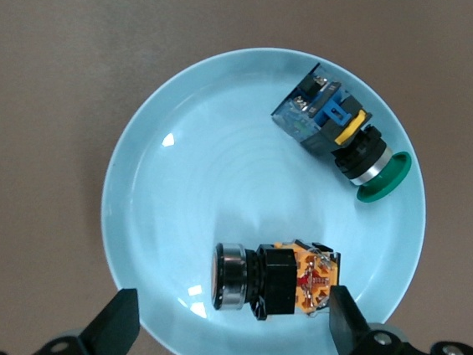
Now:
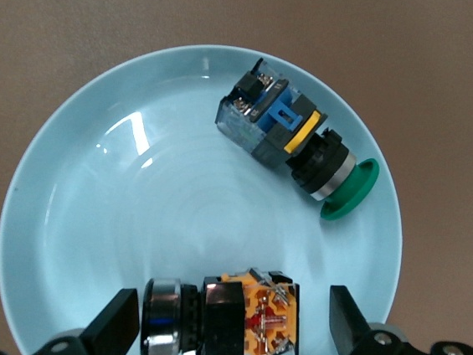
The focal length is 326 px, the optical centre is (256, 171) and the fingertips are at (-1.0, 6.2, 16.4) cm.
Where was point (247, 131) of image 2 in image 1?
[302, 124]
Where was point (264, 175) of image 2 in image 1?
[309, 161]
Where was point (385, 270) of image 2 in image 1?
[408, 247]
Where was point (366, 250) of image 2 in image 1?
[393, 229]
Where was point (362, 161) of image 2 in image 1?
[395, 153]
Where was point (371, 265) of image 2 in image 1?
[397, 242]
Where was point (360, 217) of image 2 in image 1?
[389, 200]
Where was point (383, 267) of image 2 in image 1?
[407, 244]
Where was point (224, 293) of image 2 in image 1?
[279, 257]
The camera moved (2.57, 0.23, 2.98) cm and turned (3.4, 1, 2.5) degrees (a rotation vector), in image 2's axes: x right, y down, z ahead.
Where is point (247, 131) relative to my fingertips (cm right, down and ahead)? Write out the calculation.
Same point in image 1: (302, 124)
Lens distortion: small
Corrected for the turn = (302, 124) rotated by (-3.4, -1, -2.5) degrees = (294, 142)
Shift in x = 294 - 247 = 47 px
Pixels from centre = 294 - 256 = 38 px
Depth = (focal length × move right - pixels from centre × move ahead) / shift = (326 × 2.57 - 38 × 2.98) / 47 = (837.82 - 113.24) / 47 = 724.58 / 47 = 15.4 cm
Right of the camera = (x - centre x) × depth / focal length = (247 - 256) × 15.4 / 326 = -0.4 cm
Down from the camera = (y - centre y) × depth / focal length = (131 - 171) × 15.4 / 326 = -1.9 cm
From the fingertips = (right, down, depth) - fingertips = (-0.4, -1.9, 15.4) - (-1.0, 6.2, 16.4) = (0.6, -8.1, -1.0) cm
Between the fingers? no
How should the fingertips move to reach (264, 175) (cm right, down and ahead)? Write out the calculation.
Same point in image 1: (309, 161)
Lens distortion: small
Corrected for the turn = (309, 161) rotated by (-3.4, -1, -2.5) degrees = (303, 178)
Shift in x = 303 - 264 = 39 px
Pixels from centre = 303 - 256 = 47 px
Depth = (focal length × move right - pixels from centre × move ahead) / shift = (326 × 2.57 - 47 × 2.98) / 39 = (837.82 - 140.06) / 39 = 697.76 / 39 = 17.9 cm
Right of the camera = (x - centre x) × depth / focal length = (264 - 256) × 17.9 / 326 = 0.4 cm
Down from the camera = (y - centre y) × depth / focal length = (175 - 171) × 17.9 / 326 = 0.2 cm
From the fingertips = (right, down, depth) - fingertips = (0.4, 0.2, 17.9) - (-1.0, 6.2, 16.4) = (1.4, -6.0, 1.5) cm
Between the fingers? no
